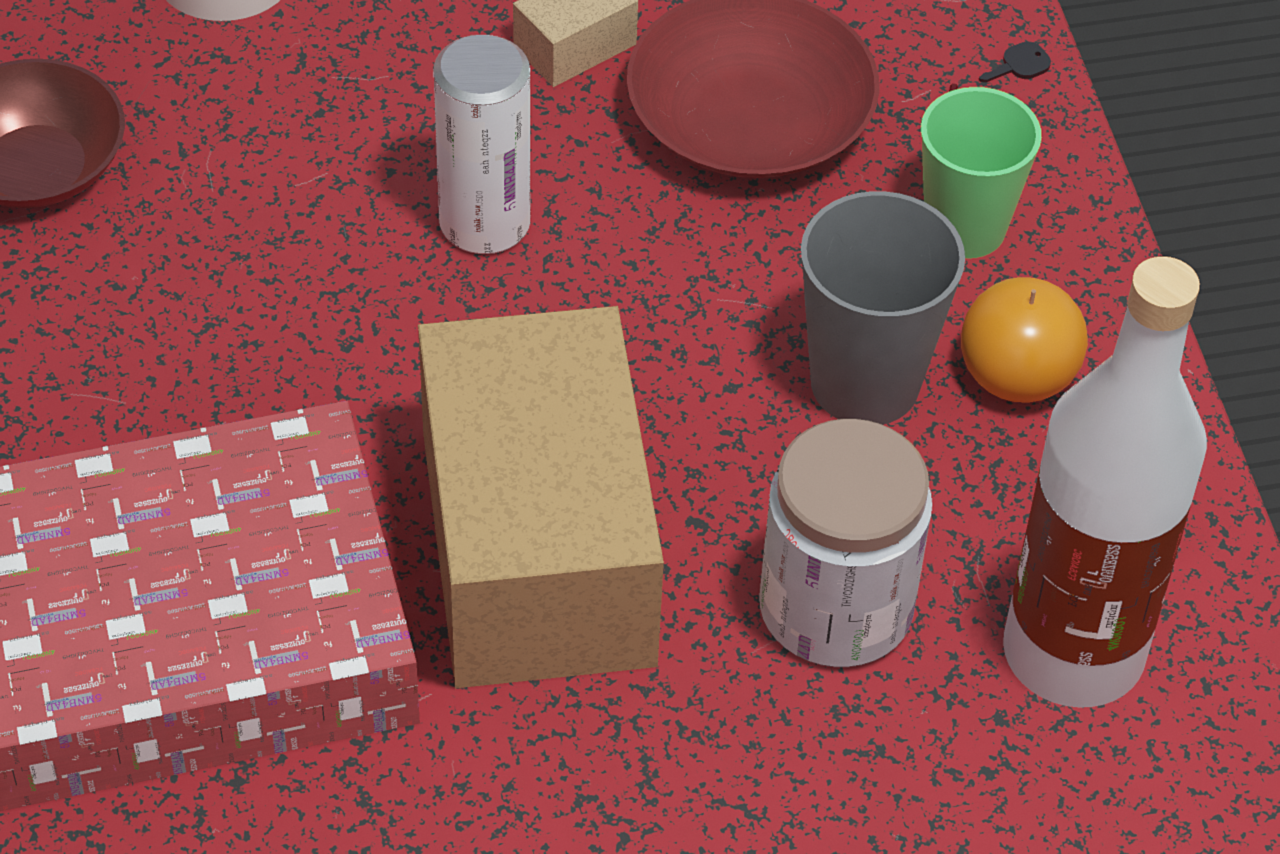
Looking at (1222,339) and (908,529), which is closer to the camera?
(908,529)

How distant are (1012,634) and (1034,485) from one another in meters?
0.120

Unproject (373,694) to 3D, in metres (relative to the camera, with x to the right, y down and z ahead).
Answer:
(-0.135, 0.136, 1.572)

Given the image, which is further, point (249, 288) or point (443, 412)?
point (249, 288)

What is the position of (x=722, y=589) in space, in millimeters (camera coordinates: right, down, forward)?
(44, 87, 1661)

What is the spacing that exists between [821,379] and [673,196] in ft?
0.589

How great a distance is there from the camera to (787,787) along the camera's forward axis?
1588mm

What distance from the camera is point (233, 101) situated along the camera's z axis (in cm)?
186.8

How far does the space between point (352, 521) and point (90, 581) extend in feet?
0.451

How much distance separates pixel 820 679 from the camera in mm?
1628

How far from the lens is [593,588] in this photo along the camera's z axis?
156.2 cm

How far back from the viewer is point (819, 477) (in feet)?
5.121

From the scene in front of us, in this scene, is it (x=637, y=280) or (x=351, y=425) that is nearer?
(x=351, y=425)

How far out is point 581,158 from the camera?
184.7 centimetres

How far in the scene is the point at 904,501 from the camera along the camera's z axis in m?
1.553

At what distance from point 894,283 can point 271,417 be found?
355 millimetres

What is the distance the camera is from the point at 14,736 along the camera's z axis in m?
1.525
